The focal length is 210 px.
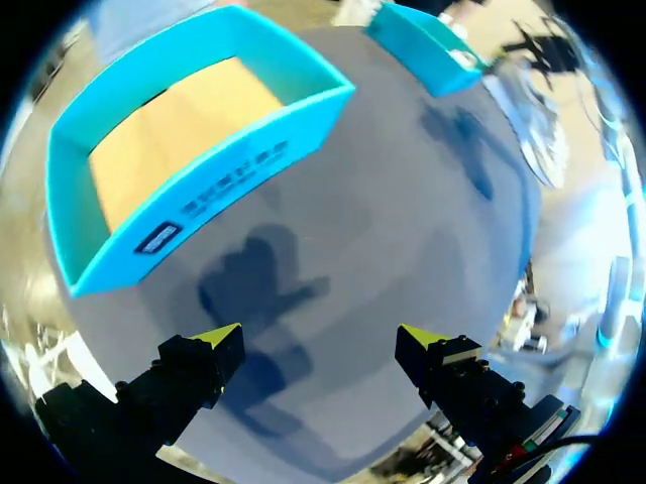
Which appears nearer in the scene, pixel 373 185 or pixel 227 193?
pixel 227 193

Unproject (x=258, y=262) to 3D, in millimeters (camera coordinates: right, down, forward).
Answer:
(-85, 21, 281)

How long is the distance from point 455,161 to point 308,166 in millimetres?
364

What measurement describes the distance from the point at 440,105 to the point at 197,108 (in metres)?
0.577

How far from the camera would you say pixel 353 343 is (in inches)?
12.30

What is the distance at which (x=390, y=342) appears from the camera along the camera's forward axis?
1.083 feet

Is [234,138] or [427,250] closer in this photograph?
[234,138]

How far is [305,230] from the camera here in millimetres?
301

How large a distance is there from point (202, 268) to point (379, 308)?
0.273 m

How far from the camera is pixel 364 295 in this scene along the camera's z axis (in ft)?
1.052

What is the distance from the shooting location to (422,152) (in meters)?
0.375

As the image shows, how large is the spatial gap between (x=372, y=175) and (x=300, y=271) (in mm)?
197

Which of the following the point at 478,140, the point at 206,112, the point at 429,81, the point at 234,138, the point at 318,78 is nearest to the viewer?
the point at 234,138

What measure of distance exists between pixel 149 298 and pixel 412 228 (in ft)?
1.452

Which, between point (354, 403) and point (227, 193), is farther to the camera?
point (354, 403)

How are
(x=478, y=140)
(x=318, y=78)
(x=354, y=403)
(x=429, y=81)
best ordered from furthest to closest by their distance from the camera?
(x=478, y=140), (x=429, y=81), (x=354, y=403), (x=318, y=78)

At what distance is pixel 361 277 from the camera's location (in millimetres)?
321

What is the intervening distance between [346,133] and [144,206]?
320 millimetres

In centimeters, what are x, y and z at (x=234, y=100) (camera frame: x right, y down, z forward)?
(-14.5, -24.5, 27.4)

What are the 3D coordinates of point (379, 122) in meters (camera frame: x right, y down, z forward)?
(0.111, -0.240, 0.351)

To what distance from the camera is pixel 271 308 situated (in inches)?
11.11

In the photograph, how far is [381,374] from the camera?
324 mm

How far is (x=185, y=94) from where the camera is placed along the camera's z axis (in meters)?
0.246
